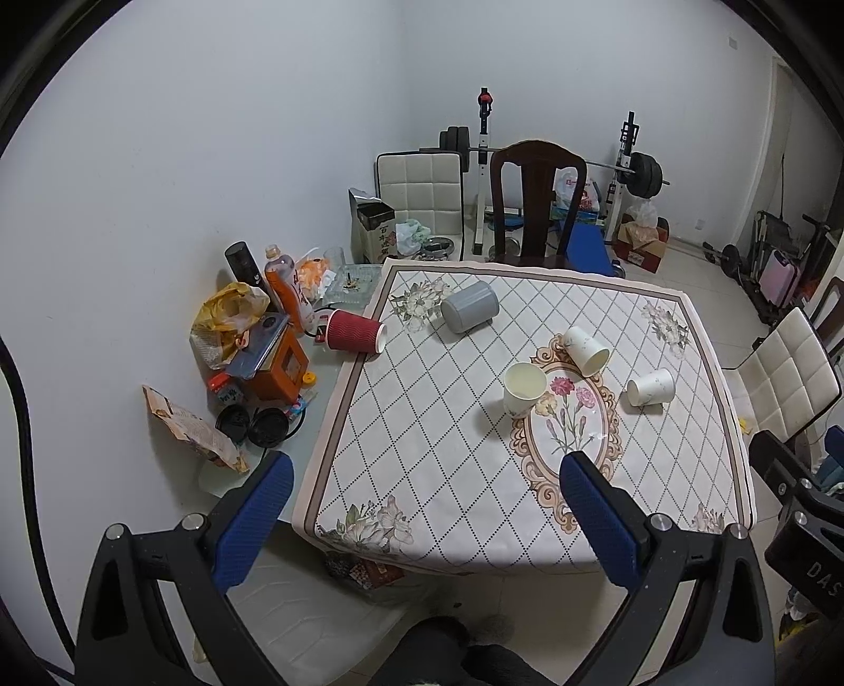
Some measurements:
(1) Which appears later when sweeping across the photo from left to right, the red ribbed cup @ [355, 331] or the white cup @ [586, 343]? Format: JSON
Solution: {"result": "the white cup"}
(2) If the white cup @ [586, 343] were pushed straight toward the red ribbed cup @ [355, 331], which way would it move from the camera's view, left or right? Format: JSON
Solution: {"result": "left"}
